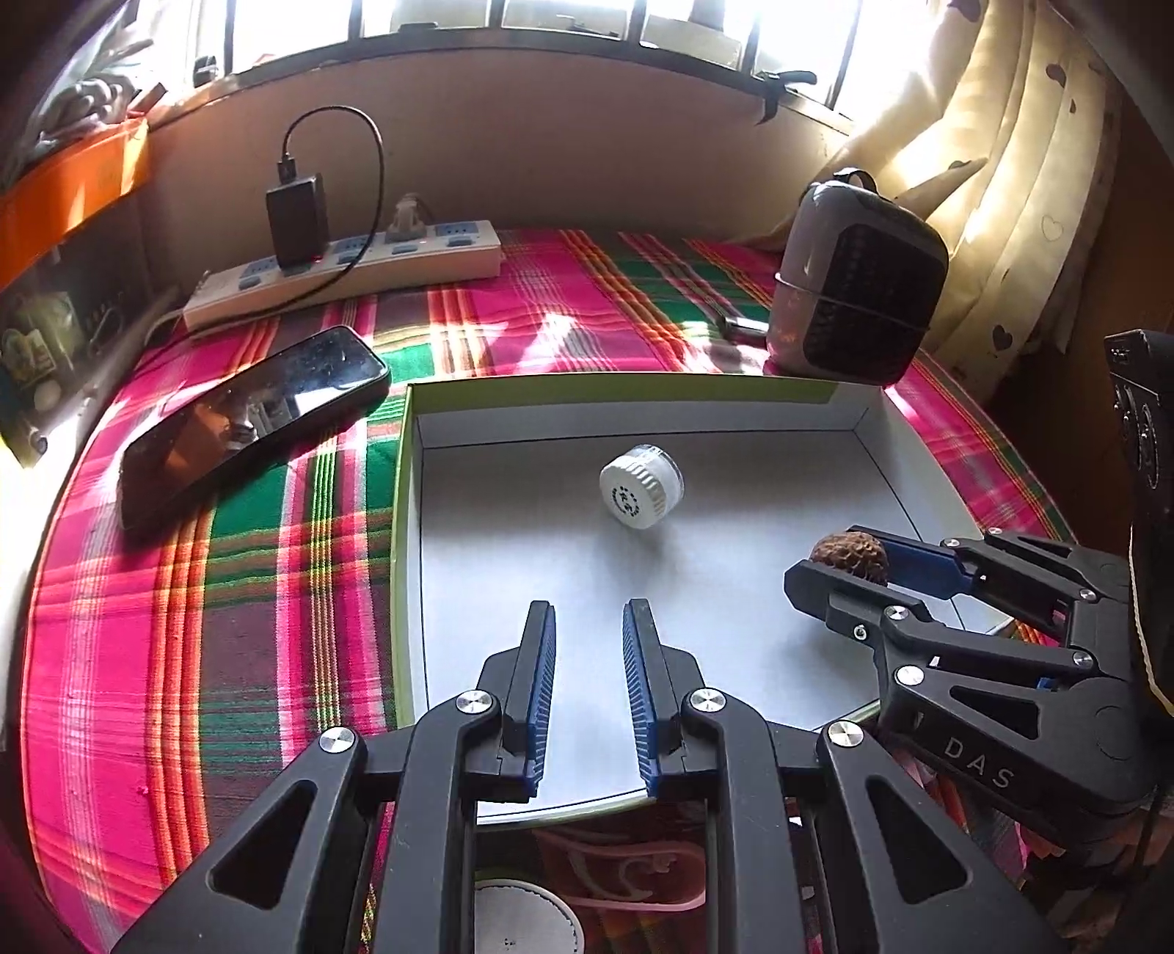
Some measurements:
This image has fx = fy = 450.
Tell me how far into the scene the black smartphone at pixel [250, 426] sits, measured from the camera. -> 16.8 cm
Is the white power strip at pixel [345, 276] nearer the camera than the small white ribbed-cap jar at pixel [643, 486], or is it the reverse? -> The small white ribbed-cap jar
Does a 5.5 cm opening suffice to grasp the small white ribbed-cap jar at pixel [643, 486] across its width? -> Yep
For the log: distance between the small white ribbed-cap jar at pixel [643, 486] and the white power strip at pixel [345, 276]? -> 26.4 cm
